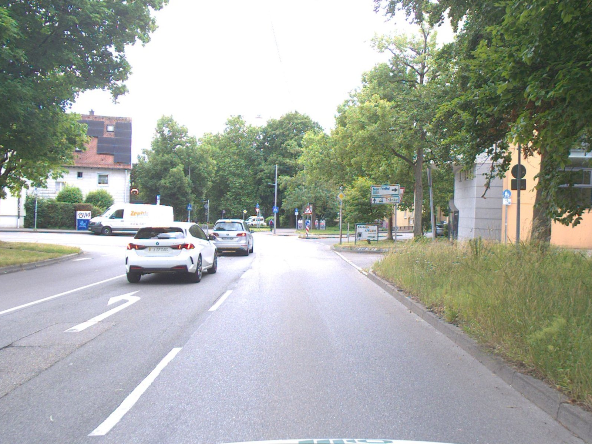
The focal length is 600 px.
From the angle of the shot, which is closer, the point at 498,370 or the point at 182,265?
the point at 498,370

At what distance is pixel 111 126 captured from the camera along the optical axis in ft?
221

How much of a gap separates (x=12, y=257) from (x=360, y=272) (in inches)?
476

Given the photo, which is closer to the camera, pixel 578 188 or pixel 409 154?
pixel 578 188

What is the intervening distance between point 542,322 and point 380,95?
942 inches

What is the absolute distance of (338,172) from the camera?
46980mm

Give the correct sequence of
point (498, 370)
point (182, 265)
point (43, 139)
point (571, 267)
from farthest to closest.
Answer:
1. point (43, 139)
2. point (182, 265)
3. point (571, 267)
4. point (498, 370)

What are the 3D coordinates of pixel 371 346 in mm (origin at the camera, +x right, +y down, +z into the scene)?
(960, 1506, 7564)

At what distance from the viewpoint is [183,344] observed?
772cm

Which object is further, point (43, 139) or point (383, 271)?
point (43, 139)

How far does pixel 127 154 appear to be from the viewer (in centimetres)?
6525

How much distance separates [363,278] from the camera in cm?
1700

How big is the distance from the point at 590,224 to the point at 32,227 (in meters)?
49.2

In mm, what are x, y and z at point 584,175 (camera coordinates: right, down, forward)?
(3314, -512, 6770)

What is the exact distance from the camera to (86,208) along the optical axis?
5190 cm

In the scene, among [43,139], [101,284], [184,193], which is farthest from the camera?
[184,193]

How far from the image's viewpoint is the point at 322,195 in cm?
7220

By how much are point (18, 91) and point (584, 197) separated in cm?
1537

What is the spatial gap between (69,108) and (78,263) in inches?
216

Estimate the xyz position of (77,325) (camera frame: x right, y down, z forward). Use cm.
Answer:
(-329, 149, 909)

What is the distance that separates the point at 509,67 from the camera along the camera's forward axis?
6182 mm

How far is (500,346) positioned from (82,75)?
60.3 ft

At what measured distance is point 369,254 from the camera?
27694 millimetres
